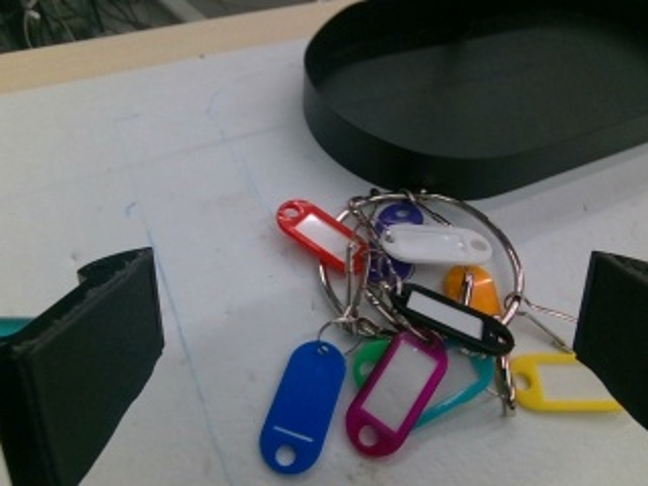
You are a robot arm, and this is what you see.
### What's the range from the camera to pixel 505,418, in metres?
0.163 metres

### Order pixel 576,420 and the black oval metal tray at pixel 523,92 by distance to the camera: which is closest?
pixel 576,420

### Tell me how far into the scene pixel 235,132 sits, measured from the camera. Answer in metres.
0.248 metres

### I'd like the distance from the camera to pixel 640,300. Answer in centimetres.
7.8 centimetres

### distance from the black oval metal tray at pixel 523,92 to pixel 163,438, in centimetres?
28.5 centimetres

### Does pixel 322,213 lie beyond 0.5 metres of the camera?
no

